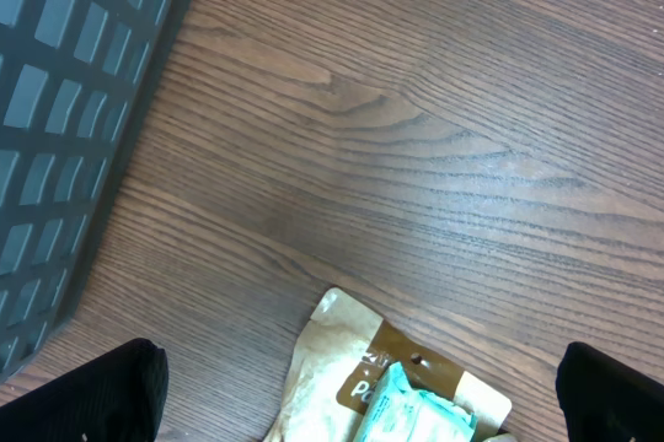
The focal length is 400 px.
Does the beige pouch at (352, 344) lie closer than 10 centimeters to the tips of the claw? No.
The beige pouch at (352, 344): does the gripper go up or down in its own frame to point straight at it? Down.
